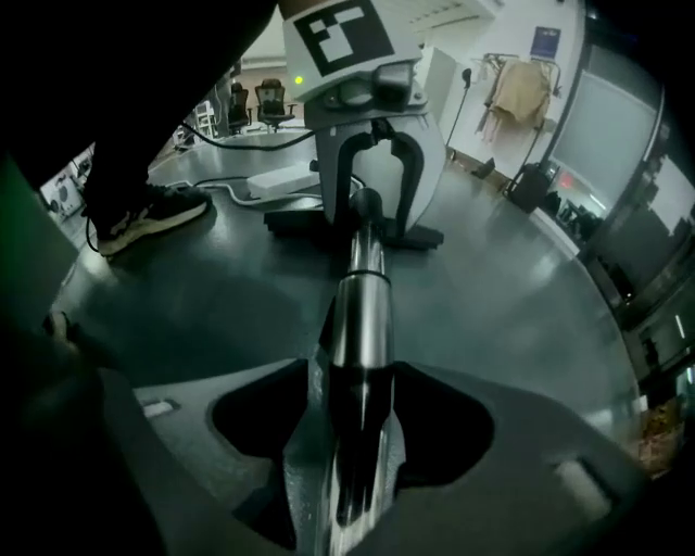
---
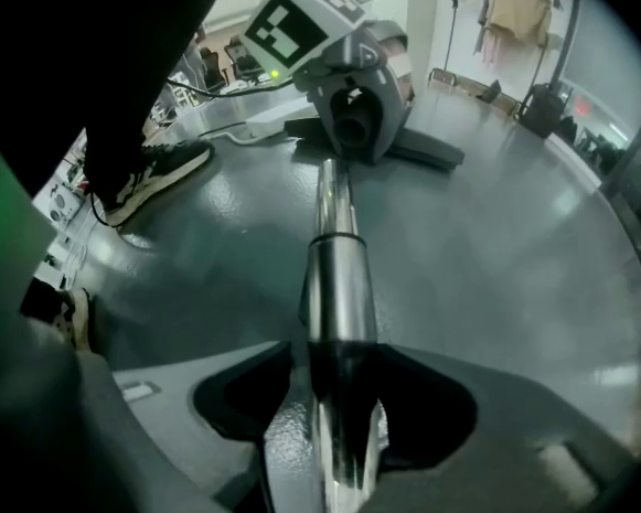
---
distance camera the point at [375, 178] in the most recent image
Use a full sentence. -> The point at [375, 178] in the most recent image appears at a camera distance of 18.7 centimetres.
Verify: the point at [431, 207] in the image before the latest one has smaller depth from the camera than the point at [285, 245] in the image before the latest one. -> no
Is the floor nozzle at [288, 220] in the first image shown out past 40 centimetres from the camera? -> no
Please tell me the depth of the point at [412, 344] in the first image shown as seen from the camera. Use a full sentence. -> The camera's distance to the point at [412, 344] in the first image shown comes out to 16.4 centimetres.
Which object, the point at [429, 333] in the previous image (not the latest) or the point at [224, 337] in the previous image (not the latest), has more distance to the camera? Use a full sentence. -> Between the point at [429, 333] in the previous image (not the latest) and the point at [224, 337] in the previous image (not the latest), the object deeper in the scene is the point at [429, 333] in the previous image (not the latest).
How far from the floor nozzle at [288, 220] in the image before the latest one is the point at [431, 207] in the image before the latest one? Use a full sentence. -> From the point at [431, 207] in the image before the latest one to the floor nozzle at [288, 220] in the image before the latest one it is 35.8 centimetres.
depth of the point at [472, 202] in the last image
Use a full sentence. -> The camera's distance to the point at [472, 202] in the last image comes out to 15.6 centimetres.
